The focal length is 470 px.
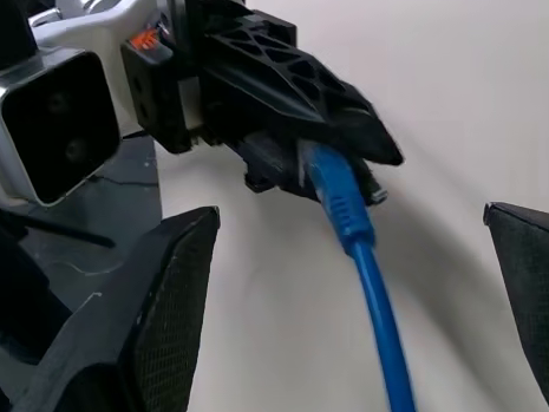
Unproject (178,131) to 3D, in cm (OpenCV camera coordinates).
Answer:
(-3.3, -2.6, 16.2)

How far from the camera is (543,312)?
7.7cm

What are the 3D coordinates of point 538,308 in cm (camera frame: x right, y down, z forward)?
(4.6, 1.8, 7.9)

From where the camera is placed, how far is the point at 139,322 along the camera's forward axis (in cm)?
6.5

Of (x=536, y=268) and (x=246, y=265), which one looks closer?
(x=536, y=268)

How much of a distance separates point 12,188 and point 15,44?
0.139ft

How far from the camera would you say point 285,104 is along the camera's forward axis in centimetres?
13.1

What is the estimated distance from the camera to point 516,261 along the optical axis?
88 millimetres

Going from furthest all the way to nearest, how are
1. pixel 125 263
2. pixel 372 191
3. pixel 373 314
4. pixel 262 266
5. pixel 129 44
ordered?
pixel 262 266 → pixel 129 44 → pixel 372 191 → pixel 373 314 → pixel 125 263

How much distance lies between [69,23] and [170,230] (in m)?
0.13

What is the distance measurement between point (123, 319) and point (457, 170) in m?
0.17

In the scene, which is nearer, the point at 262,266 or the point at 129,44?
the point at 129,44

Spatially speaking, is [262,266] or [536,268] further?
[262,266]

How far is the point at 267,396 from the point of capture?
0.17m

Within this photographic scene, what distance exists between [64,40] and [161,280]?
0.13 metres

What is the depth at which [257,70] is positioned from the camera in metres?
0.14

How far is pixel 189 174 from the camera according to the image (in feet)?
0.96

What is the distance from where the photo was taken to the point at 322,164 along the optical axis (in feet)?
0.41

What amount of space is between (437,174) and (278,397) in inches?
4.51

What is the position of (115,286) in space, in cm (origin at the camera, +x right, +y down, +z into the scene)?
(-2.3, 1.1, 6.9)

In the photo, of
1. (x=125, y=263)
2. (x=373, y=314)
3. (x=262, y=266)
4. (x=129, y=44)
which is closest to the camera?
(x=125, y=263)

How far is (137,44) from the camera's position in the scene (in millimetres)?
157

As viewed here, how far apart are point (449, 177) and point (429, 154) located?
18 millimetres
